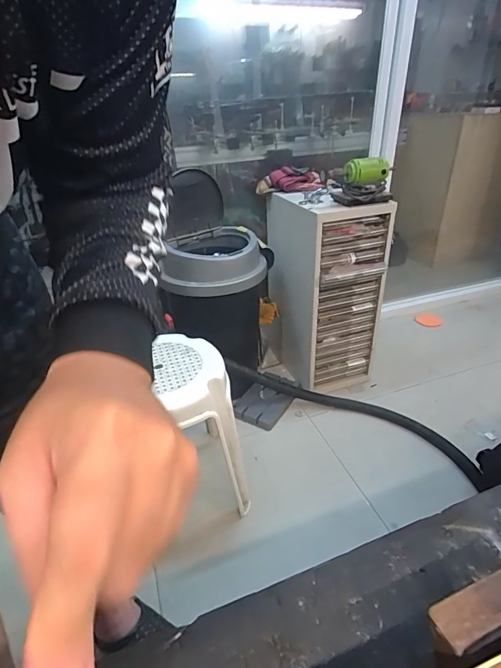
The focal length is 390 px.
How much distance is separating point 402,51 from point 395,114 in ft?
0.64

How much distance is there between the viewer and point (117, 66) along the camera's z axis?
0.24 meters

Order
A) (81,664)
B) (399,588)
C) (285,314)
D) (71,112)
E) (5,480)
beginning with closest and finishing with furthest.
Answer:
(81,664) → (5,480) → (399,588) → (71,112) → (285,314)

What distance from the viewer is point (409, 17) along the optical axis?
1.30 meters

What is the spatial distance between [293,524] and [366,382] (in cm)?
63.7

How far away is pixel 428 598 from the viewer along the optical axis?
0.21 m

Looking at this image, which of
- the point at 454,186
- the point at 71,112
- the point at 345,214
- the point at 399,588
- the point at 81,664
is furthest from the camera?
the point at 454,186

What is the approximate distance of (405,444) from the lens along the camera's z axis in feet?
4.32

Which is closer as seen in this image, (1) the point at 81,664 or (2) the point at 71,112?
(1) the point at 81,664

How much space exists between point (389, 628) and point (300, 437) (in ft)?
3.98

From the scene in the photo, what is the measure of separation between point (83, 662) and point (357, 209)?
1.23 m

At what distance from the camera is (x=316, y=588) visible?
217 millimetres

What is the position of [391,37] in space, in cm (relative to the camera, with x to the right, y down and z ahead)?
(48.7, -102.4, 133.8)

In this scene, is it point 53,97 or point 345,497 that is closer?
point 53,97

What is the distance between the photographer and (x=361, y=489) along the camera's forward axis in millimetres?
1174

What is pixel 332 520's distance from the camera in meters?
1.19

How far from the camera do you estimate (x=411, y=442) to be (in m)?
1.33

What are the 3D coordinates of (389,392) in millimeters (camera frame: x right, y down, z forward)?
(654, 275, 1821)

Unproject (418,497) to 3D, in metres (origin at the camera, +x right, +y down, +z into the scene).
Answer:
(0.488, 0.474, 1.124)

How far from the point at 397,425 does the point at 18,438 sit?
1.39m

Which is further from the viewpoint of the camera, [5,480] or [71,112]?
[71,112]

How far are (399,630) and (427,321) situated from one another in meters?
1.99

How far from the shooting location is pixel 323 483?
4.150ft
